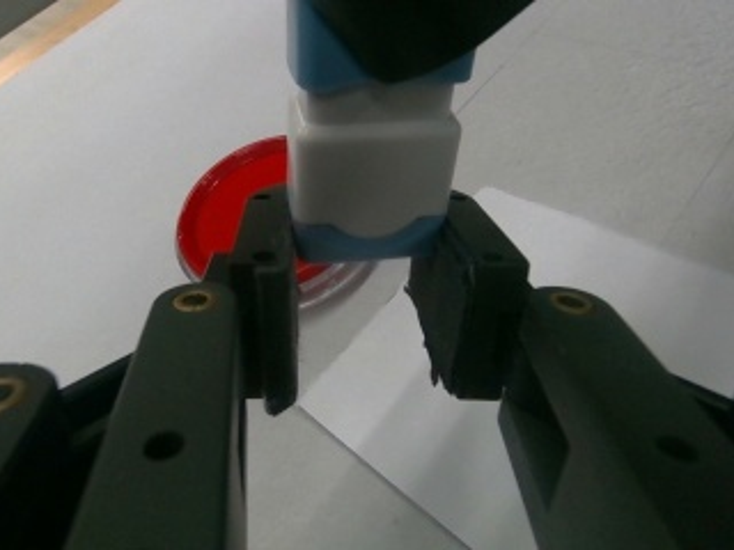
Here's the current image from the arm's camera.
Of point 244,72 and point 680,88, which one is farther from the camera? Point 244,72.
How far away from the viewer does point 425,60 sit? 8.0 cm.
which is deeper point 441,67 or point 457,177 Point 457,177.
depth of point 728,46 20.7 cm.
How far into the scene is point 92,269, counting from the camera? 20.1 cm.
